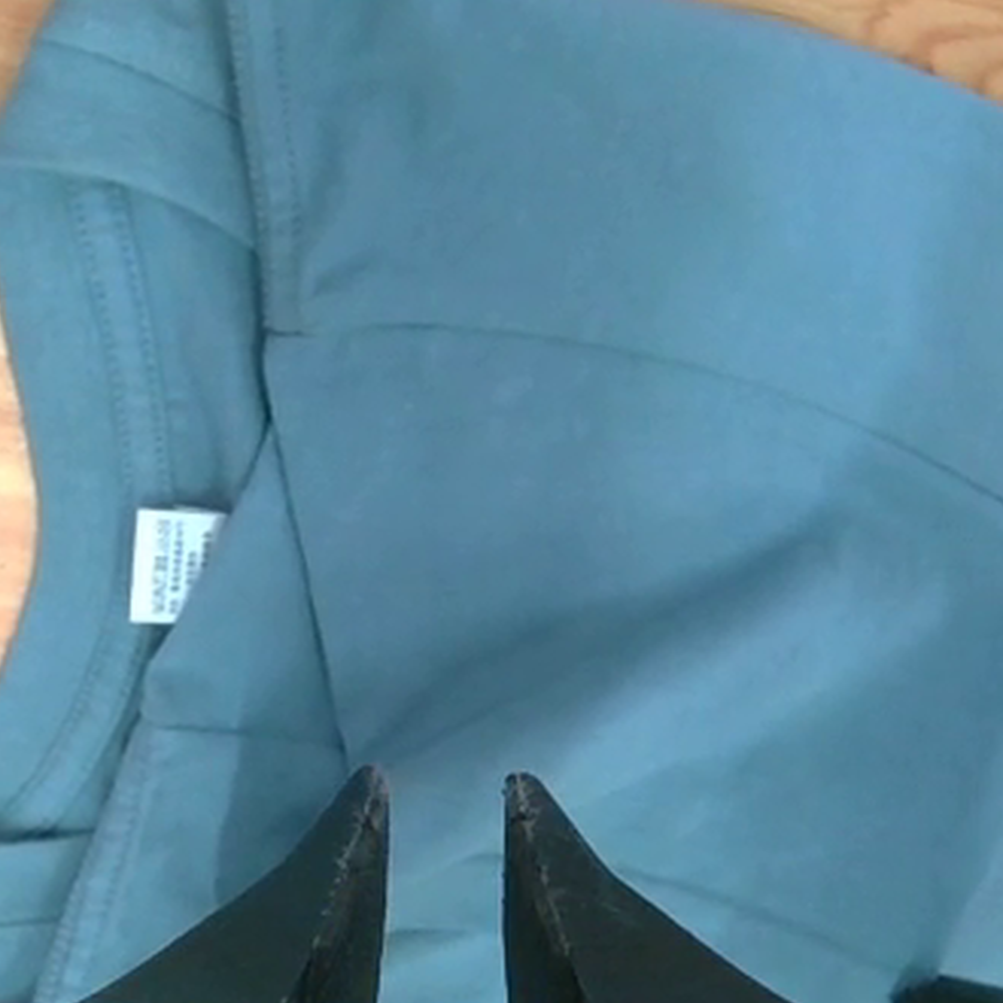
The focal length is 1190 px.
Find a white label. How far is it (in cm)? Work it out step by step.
Location: (171, 536)
Edges: (171, 624), (180, 511)
Apparent size = sqrt((180 - 171)**2 + (624 - 511)**2) = 113 px
Real size ~ 2.5 cm
Distance = focal length * real size / apparent size = 1190 * 2.5 / 113 = 26.3 cm
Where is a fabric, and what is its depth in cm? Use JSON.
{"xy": [718, 430], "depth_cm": 28.1}
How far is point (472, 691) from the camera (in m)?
0.286
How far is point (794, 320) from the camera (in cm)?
27.5
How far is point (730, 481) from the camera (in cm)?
28.6
